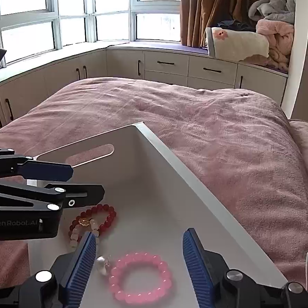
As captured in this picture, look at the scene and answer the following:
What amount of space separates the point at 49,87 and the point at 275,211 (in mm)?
1354

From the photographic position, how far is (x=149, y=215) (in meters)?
0.31

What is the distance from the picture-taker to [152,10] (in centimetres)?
185.2

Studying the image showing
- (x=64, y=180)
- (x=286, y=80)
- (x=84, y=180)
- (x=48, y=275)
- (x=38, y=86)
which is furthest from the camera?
(x=286, y=80)

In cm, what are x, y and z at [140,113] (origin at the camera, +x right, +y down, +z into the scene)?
(-3.6, -10.8, 56.6)

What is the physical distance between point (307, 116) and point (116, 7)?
7.043 ft

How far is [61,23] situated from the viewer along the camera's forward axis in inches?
69.77

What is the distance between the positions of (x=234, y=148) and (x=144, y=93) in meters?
0.39

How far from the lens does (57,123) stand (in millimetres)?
529

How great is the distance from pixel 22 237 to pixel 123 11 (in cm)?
247.5

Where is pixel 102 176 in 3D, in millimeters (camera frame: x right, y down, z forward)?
(-84, 36, 345)

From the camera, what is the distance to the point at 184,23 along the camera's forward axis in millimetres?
1724

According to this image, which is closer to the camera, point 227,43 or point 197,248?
point 197,248

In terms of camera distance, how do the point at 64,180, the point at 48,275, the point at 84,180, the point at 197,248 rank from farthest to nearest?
1. the point at 84,180
2. the point at 64,180
3. the point at 197,248
4. the point at 48,275

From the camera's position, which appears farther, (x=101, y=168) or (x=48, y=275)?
(x=101, y=168)

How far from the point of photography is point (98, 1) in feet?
6.53

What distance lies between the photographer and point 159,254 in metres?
0.25

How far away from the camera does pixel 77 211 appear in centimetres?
31.4

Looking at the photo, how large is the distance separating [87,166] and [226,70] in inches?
54.79

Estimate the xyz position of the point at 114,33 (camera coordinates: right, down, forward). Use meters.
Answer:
(-0.432, -1.412, 2.190)

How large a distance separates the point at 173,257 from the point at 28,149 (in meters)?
0.40

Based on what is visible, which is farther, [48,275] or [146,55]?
[146,55]

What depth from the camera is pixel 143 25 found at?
79.71 inches
